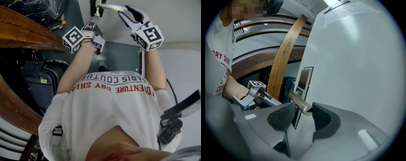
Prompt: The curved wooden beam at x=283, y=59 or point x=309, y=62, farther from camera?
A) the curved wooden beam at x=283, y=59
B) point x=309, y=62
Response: A)

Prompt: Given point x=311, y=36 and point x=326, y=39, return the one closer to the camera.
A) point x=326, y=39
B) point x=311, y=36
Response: A)

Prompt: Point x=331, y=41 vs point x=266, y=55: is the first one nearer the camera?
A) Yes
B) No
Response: A)

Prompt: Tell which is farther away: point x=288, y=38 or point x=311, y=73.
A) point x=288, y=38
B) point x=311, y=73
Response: A)

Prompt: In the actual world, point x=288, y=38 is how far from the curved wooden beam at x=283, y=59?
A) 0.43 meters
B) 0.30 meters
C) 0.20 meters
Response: B)

